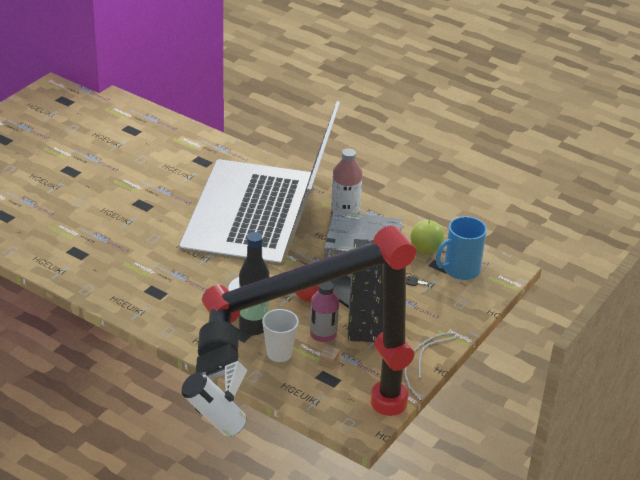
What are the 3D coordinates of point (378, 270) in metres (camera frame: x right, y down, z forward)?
(0.114, 0.059, 2.650)

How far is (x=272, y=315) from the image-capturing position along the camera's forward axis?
2.702m

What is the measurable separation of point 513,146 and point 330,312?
2.284 metres

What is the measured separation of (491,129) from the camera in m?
4.928

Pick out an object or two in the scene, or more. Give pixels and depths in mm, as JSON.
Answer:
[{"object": "bottle", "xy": [347, 184], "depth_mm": 3016}]

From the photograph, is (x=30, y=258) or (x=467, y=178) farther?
(x=467, y=178)

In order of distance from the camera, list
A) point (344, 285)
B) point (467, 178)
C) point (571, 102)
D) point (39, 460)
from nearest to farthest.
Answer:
point (344, 285) → point (39, 460) → point (467, 178) → point (571, 102)

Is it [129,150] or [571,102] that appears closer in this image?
[129,150]

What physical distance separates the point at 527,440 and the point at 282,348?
4.142 feet

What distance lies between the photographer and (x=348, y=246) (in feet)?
9.611

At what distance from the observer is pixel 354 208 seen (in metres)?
3.064

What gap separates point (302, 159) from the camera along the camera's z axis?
473.0cm

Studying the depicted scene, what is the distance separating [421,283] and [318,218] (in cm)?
31.3

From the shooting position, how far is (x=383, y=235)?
93.31 inches

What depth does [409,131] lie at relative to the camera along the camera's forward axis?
489.6 centimetres

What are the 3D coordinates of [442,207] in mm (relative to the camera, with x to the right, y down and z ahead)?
(408, -108, 4543)

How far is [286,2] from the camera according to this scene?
221.14 inches

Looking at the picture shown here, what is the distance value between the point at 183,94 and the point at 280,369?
1.314 metres
